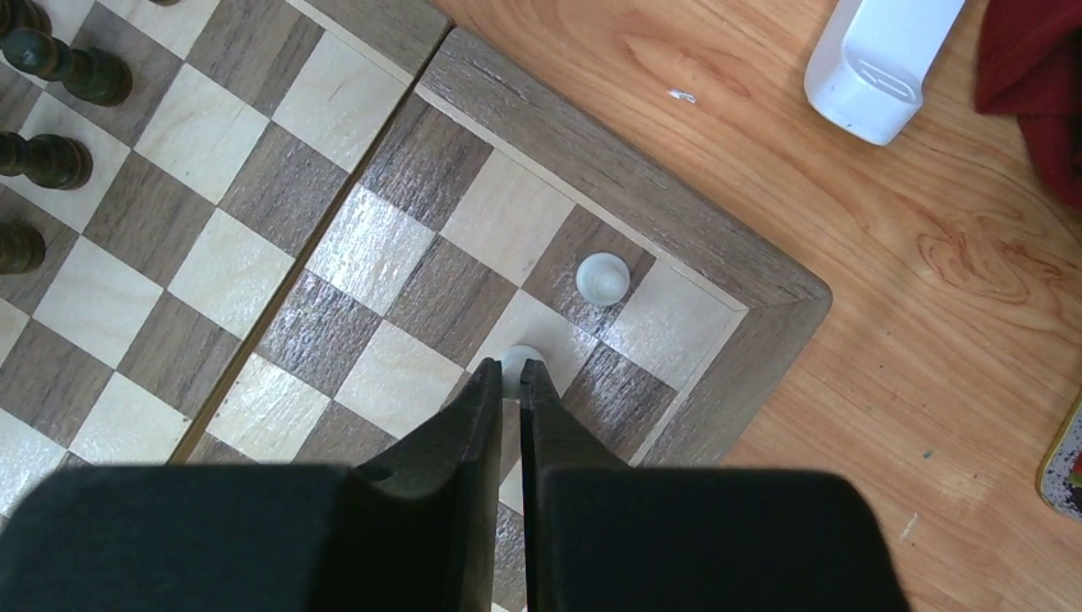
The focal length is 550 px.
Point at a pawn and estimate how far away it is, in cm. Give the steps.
Pixel: (50, 158)
Endpoints: (43, 187), (46, 136)
Size in the image = sqrt((46 - 43)^2 + (187 - 136)^2) = 51 px
True size: about 1.4 cm
Distance = focal length * true size / size in the image = 550 * 1.4 / 51 = 15.1 cm
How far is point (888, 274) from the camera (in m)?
0.193
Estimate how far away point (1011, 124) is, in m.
0.187
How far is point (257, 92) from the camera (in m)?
0.159
